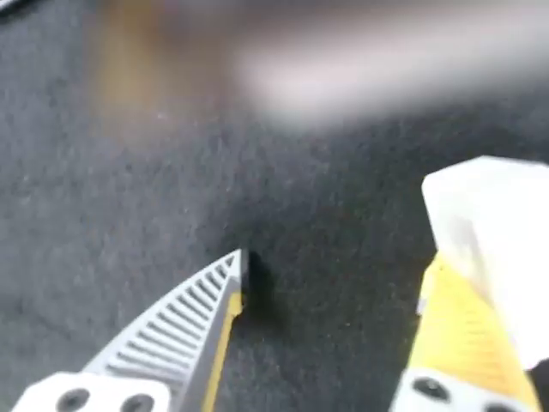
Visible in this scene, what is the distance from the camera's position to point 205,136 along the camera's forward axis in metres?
0.122

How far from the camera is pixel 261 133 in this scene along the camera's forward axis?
0.403 feet

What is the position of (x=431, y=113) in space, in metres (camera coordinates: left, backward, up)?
(-0.052, -0.123, 0.028)

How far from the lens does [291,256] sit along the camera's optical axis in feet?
0.409

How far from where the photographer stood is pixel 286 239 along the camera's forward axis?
0.124 meters

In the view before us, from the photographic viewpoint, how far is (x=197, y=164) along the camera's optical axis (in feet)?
0.403

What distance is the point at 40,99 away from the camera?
0.121 meters

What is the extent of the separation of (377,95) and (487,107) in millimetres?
35

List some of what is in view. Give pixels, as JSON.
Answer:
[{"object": "socket block", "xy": [493, 223]}]

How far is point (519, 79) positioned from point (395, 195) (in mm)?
53

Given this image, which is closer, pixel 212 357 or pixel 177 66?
pixel 212 357

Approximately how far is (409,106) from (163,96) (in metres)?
0.077

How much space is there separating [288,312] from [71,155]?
0.084 metres

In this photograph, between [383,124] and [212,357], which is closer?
[212,357]

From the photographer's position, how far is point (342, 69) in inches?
4.83

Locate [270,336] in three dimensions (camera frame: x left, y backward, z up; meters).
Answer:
(-0.001, -0.125, -0.043)

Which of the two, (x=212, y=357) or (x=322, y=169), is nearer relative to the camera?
(x=212, y=357)

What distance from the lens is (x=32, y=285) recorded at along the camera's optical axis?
0.123 m
